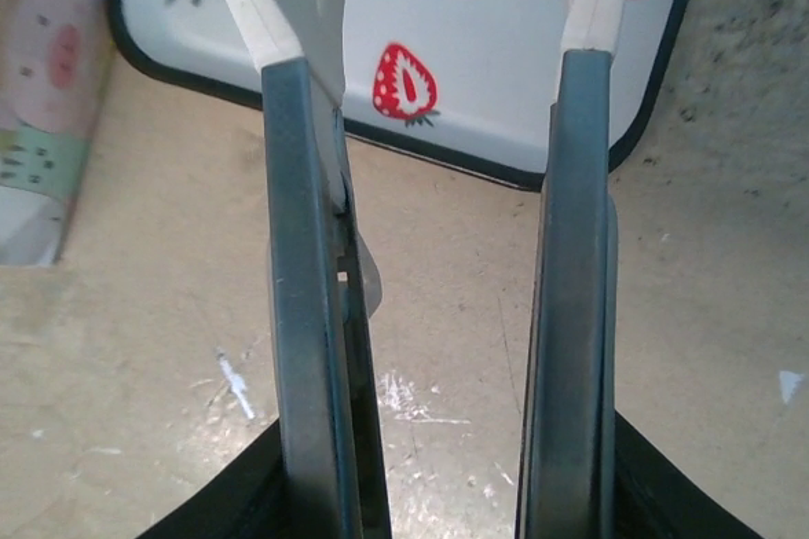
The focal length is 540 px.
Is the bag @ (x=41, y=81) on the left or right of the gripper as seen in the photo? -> Left
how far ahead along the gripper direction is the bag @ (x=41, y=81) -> Approximately 181 millimetres
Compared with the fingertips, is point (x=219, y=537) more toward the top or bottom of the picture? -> Bottom
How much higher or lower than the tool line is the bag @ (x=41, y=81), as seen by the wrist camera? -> Up 18 millimetres
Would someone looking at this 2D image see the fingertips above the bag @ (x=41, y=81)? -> No
